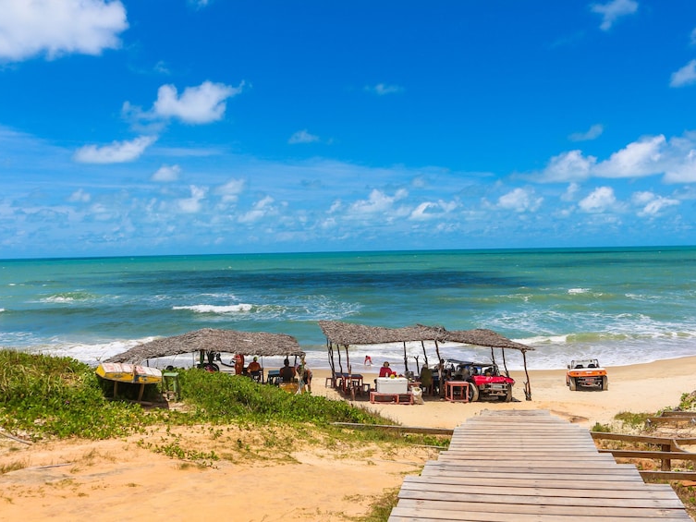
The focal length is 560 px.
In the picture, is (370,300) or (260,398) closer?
(260,398)

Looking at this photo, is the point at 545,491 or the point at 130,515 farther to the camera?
the point at 130,515

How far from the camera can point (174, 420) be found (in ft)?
34.3

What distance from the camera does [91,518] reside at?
20.1 ft

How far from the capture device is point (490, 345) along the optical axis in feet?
59.6

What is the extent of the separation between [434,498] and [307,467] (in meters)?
3.95

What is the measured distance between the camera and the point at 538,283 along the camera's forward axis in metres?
63.3

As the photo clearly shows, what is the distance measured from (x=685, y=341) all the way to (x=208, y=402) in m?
25.5

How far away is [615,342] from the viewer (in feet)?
92.2

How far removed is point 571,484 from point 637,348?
958 inches

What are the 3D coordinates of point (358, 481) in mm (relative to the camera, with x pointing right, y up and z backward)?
(145, -3122, -7845)

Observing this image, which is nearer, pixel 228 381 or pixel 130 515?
pixel 130 515

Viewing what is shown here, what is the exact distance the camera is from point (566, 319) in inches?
1380

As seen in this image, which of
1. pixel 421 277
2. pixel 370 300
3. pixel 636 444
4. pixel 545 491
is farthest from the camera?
pixel 421 277

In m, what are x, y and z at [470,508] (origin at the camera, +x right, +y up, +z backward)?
(1.05, -2.13, -4.75)

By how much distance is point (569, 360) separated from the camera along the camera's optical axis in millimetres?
24671

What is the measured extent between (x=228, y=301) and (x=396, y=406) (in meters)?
35.0

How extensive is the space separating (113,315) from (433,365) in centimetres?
2625

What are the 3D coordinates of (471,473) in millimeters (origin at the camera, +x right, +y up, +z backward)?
(1294, -2222, -5782)

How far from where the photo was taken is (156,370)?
13064mm

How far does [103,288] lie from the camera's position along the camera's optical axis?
65.5m

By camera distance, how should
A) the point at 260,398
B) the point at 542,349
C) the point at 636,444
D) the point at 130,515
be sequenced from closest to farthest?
the point at 130,515 < the point at 636,444 < the point at 260,398 < the point at 542,349

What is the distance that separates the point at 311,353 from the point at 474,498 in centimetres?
2254
